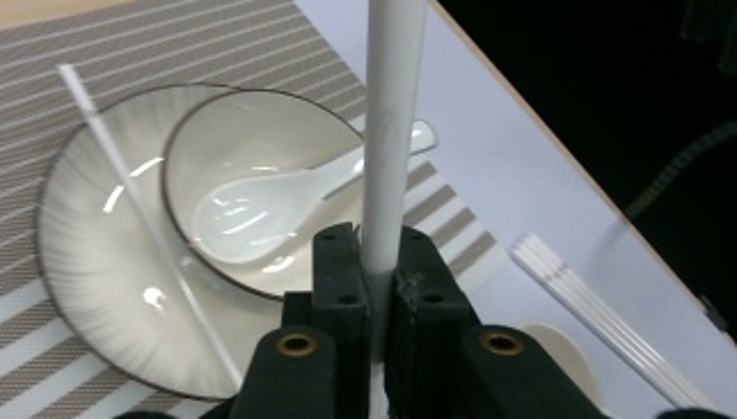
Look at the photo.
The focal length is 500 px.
the point at column 188, row 383 depth (from camera) (millimeters): 216
spatial distance the point at column 131, row 188 to the point at column 188, row 383 (millimeters): 97
the point at column 262, row 188 distance from the point at column 433, row 358 (millimeters): 200
depth to the point at column 131, row 188 (millimeters): 233
depth reading for the point at column 262, row 188 (millimeters): 258
